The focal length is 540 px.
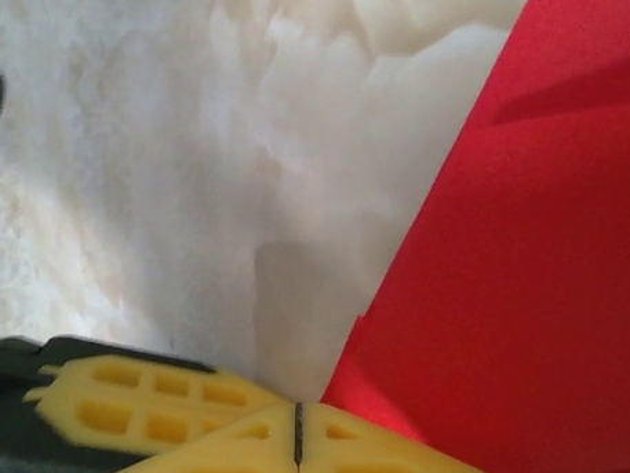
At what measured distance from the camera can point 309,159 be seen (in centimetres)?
11.3

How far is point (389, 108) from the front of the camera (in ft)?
0.317

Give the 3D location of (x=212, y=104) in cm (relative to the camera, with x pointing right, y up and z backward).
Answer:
(-2.5, 3.3, -13.4)

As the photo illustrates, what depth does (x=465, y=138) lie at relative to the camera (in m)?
0.086

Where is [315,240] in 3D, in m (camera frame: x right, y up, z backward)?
(0.000, -0.001, -0.116)

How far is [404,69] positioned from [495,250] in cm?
3.4

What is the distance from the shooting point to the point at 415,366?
0.322 ft

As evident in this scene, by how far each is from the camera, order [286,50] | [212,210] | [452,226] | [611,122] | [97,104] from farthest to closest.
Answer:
[97,104]
[212,210]
[286,50]
[452,226]
[611,122]

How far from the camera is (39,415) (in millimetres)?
94

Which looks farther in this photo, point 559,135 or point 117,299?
point 117,299

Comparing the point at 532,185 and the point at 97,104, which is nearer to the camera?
the point at 532,185

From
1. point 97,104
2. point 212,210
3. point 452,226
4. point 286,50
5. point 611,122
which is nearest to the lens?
point 611,122

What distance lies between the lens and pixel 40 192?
23.9cm

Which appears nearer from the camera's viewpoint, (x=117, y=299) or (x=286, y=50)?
(x=286, y=50)

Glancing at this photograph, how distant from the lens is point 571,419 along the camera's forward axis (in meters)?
0.079

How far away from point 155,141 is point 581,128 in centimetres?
12.0

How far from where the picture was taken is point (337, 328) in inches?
4.58

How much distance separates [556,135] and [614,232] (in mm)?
15

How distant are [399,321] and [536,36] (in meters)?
0.052

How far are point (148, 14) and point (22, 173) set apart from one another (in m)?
0.143

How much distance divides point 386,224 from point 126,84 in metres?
0.105

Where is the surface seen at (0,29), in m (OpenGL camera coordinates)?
(-0.145, 0.096, -0.242)

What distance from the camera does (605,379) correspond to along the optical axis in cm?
7.4
